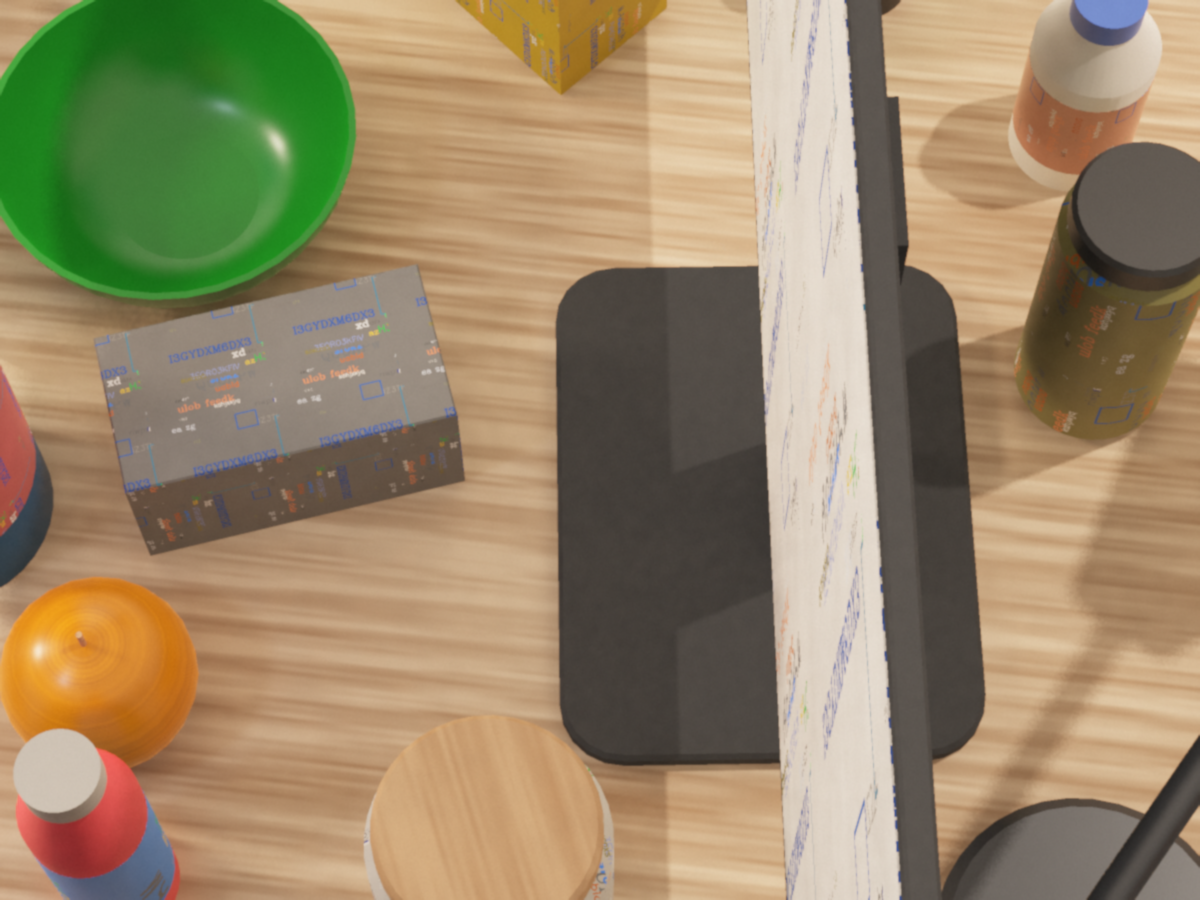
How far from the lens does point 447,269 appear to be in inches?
46.70

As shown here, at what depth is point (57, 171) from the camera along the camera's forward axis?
46.73 inches

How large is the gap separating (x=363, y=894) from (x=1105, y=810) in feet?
0.95

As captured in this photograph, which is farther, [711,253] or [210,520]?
[711,253]

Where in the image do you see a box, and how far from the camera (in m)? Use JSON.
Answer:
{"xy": [280, 409], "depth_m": 1.086}

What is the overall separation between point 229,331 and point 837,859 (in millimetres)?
426

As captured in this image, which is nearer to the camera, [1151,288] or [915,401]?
[1151,288]

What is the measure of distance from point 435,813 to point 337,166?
338 millimetres

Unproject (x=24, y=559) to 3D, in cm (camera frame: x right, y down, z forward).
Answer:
(-23.5, 4.5, 112.5)

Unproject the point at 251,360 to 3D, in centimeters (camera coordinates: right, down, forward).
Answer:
(-13.8, -3.6, 109.5)

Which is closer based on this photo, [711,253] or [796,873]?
[796,873]

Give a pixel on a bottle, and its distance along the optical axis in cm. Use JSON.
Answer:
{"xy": [1082, 86], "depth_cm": 112.9}

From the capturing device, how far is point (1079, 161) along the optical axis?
1.18 metres

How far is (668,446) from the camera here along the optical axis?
114.1cm

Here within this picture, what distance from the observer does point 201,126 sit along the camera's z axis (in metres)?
1.21

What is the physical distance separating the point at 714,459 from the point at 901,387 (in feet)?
1.58

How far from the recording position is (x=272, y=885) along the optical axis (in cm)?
107.6

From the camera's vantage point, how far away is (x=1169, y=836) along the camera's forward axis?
0.83m

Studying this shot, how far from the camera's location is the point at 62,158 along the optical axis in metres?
1.19
